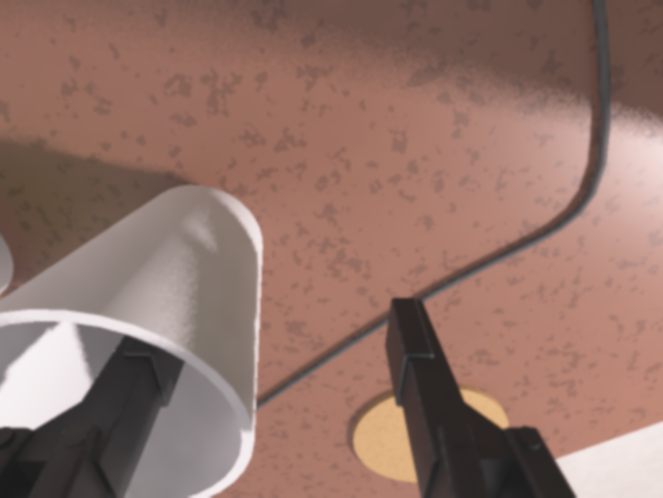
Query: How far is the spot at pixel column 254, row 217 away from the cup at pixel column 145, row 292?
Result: 9.1 cm.
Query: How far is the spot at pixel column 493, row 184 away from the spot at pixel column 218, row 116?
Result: 12.1 cm.
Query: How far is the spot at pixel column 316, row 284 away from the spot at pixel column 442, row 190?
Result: 7.6 cm.
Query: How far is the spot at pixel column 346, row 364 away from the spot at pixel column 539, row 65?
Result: 17.4 cm.
